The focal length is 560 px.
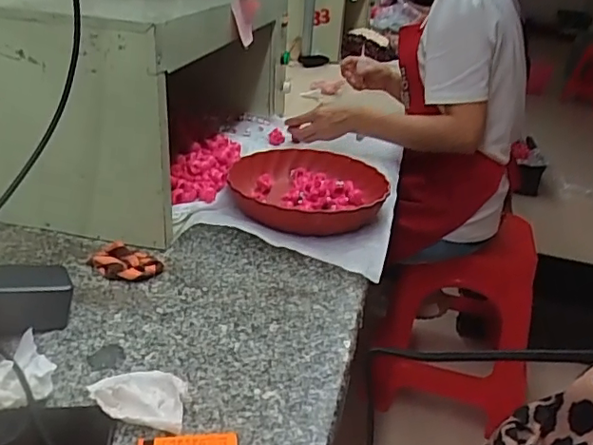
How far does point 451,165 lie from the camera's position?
122.0cm

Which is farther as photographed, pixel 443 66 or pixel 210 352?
pixel 443 66

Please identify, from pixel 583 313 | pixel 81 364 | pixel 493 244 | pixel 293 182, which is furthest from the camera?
pixel 583 313

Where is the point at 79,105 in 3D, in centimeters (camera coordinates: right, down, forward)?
(-27.0, -14.6, 69.4)

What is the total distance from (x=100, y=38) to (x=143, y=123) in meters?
0.11

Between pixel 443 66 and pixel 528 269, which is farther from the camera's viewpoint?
pixel 528 269

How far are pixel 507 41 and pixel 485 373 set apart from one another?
0.82 meters

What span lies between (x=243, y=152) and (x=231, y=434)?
0.66m

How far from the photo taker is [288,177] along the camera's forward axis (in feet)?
3.12

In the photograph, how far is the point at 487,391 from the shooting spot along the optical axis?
4.977 feet

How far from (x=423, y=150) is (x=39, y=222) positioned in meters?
0.75

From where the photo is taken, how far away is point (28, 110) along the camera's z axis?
2.437 feet

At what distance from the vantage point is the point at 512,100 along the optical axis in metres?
1.20

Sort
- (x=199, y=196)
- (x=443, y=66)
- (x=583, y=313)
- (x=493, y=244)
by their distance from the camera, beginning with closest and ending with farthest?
(x=199, y=196), (x=443, y=66), (x=493, y=244), (x=583, y=313)

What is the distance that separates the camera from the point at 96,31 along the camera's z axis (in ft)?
2.10

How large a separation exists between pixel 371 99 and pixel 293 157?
485 millimetres

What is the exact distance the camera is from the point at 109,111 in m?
0.69

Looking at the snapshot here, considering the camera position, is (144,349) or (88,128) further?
(88,128)

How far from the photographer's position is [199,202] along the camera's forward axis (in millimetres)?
826

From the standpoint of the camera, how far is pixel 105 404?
1.555 ft

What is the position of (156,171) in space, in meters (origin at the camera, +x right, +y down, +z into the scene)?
(-0.179, -0.065, 0.714)

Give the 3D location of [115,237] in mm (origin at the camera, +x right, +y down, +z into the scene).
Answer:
(-243, 20, 749)

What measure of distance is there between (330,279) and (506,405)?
3.531 ft
